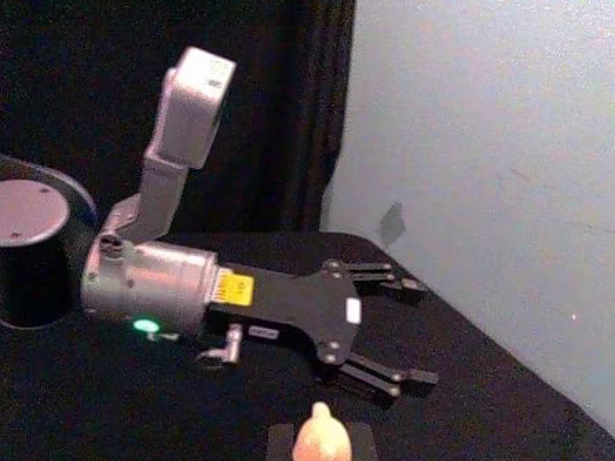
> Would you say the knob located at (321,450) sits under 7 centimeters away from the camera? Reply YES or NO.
NO
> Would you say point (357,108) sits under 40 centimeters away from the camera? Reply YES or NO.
NO
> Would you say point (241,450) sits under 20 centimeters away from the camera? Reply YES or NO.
NO
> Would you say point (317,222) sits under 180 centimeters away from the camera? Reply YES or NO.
YES
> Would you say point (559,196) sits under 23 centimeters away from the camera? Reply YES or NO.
NO
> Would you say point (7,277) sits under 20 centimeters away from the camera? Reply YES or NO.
NO
